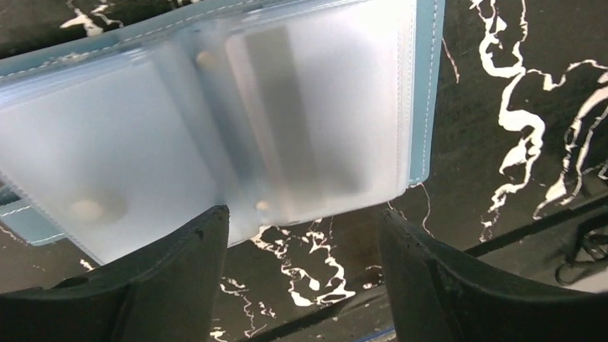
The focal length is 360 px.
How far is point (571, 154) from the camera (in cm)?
20.4
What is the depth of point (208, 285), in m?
0.122
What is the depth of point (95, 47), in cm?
10.2
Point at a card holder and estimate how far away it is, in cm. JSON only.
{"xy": [242, 111], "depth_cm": 12.2}
